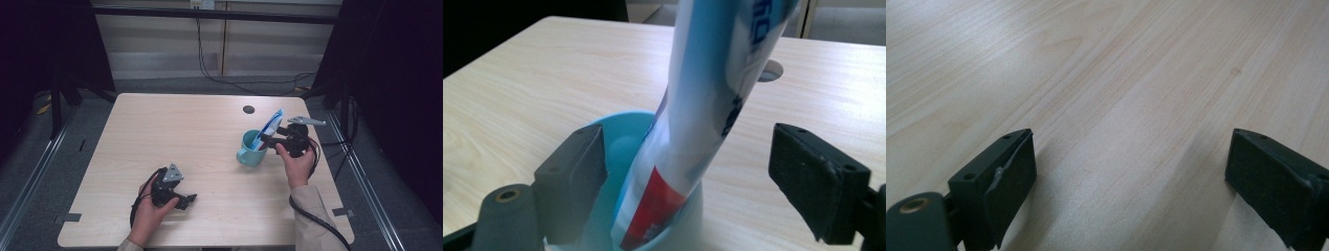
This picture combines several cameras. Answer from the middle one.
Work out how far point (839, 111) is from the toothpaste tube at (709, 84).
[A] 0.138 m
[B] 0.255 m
B

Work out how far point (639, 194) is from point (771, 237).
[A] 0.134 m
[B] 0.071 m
A

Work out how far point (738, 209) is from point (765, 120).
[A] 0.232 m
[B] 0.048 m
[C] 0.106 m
C

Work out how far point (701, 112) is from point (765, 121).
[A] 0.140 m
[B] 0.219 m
B

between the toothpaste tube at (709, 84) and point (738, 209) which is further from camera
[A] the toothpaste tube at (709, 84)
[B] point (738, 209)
B

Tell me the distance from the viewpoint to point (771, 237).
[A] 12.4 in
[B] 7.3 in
B

